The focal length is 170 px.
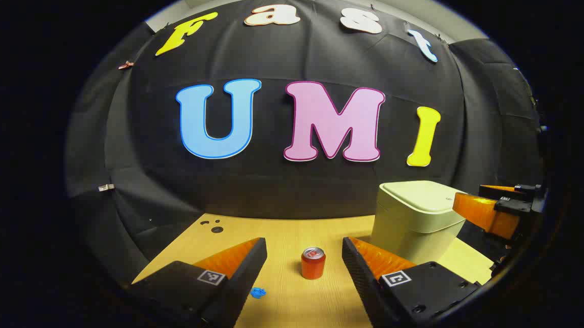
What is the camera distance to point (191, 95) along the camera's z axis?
18.78 inches

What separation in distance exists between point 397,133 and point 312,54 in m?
0.48

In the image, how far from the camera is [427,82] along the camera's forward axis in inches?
16.28

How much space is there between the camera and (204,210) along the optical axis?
662 mm

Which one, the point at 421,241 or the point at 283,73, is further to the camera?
the point at 283,73

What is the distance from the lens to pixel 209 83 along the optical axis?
0.48 meters

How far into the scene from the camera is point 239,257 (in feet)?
0.35

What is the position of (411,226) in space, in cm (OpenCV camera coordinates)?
(20.0, 12.0, 19.9)

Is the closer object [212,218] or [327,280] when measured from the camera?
[327,280]

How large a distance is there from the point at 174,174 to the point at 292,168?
0.52 meters

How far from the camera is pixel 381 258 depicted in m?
0.09

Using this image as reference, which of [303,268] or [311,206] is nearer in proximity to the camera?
[303,268]

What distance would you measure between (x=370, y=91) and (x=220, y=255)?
65.1cm

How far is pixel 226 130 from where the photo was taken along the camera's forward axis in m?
0.53

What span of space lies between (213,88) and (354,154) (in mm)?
587

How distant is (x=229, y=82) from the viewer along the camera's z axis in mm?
485

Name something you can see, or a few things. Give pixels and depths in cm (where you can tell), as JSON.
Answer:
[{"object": "wooden desktop", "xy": [303, 305]}, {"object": "pale green bin", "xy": [417, 219], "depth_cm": 18.9}, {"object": "red pop can", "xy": [313, 263], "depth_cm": 31.8}]

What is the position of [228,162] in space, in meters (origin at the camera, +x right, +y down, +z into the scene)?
(-0.236, -0.006, 0.572)
